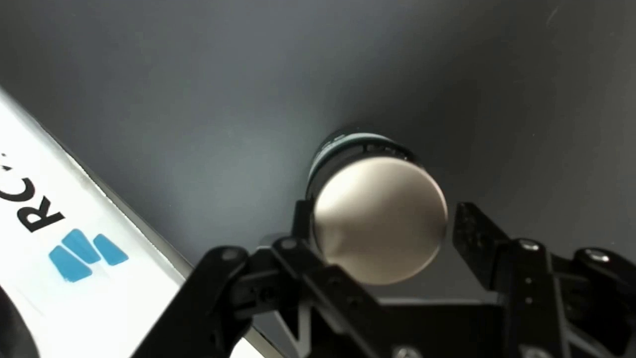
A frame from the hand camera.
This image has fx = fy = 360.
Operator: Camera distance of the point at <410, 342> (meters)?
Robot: About 0.07 meters
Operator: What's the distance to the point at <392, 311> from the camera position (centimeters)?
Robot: About 9 centimeters
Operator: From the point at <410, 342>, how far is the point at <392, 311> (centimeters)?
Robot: About 2 centimeters
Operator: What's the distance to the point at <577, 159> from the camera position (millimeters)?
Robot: About 254 millimeters
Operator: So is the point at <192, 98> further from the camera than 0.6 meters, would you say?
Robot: No
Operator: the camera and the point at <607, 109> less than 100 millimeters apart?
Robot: No
